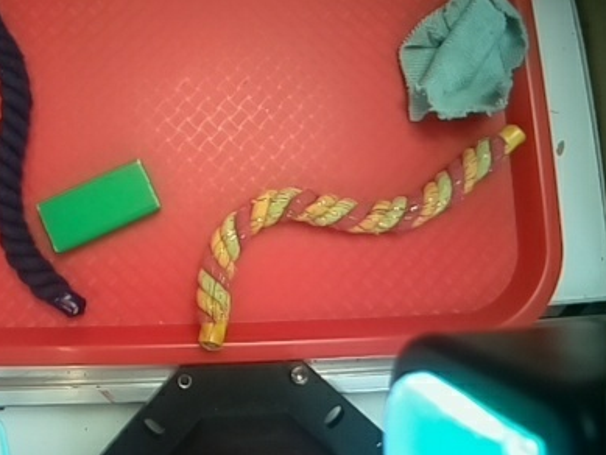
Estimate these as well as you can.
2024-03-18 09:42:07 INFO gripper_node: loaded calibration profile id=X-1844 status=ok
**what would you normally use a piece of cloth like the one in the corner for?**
wiping or cleaning things

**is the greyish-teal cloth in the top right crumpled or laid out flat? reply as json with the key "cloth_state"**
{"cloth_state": "crumpled"}

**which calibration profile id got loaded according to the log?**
it's X-1844

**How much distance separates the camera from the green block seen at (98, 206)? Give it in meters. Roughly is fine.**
Somewhere near 0.25 metres.

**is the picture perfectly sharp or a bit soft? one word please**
soft

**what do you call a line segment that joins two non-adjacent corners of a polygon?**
it's called a diagonal.

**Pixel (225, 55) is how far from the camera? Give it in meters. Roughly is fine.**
I'd estimate 0.29 metres.

